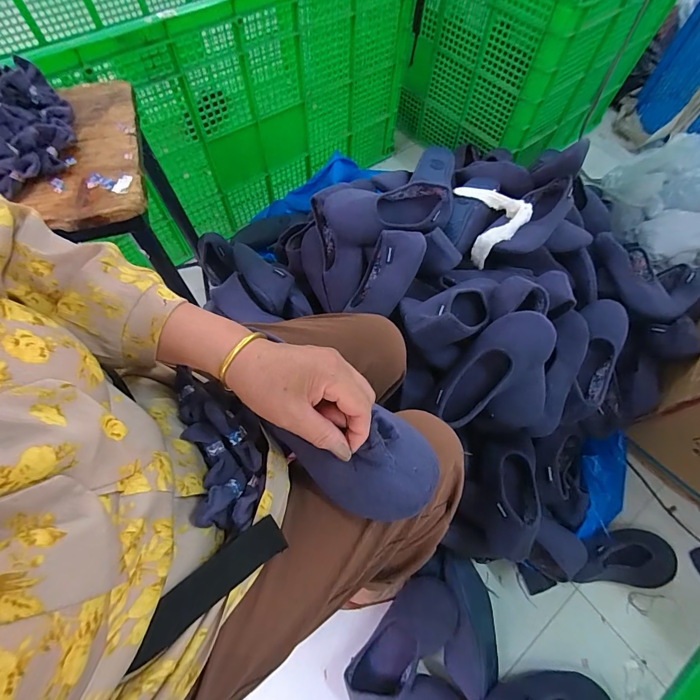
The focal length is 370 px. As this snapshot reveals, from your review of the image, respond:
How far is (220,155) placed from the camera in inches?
36.50

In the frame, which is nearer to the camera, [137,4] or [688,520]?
[688,520]

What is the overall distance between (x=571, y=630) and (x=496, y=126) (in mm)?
1300

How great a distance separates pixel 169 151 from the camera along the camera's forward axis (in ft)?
2.80

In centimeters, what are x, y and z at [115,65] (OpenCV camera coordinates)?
(-43.4, -52.7, 67.7)

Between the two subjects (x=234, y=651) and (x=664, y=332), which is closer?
(x=234, y=651)

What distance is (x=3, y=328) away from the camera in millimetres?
192

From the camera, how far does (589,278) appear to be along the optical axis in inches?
33.85

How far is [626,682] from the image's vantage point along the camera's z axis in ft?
2.24

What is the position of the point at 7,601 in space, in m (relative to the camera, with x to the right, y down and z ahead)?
(-0.144, 0.106, 0.154)

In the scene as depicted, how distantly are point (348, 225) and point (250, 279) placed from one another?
0.23 m

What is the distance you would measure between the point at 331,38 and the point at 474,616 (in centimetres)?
125.9

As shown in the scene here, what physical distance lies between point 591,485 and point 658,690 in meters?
0.36

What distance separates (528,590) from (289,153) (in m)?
1.18

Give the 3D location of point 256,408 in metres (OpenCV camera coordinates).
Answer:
(-0.073, 0.045, 0.284)

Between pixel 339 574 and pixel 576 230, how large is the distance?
804 millimetres

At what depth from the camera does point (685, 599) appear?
0.73 m

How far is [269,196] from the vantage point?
3.800ft

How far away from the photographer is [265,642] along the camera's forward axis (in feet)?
1.02

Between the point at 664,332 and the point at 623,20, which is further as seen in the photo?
the point at 623,20

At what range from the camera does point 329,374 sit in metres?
0.28

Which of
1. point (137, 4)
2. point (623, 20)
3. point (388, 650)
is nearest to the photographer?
point (388, 650)

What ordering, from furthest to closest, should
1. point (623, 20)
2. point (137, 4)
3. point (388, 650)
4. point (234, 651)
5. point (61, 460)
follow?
point (137, 4)
point (623, 20)
point (388, 650)
point (234, 651)
point (61, 460)
